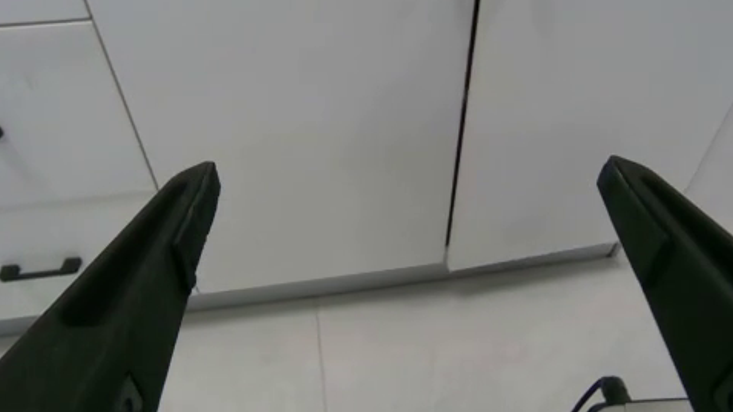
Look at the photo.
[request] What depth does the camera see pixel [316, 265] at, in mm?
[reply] 749 mm
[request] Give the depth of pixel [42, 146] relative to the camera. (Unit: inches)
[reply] 22.6 in
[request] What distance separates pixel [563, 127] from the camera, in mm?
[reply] 633 mm
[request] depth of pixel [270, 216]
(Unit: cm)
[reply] 67.8 cm
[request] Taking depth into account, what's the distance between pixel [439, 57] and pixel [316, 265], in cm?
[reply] 35.0 cm
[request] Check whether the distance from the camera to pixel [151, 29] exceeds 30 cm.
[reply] yep
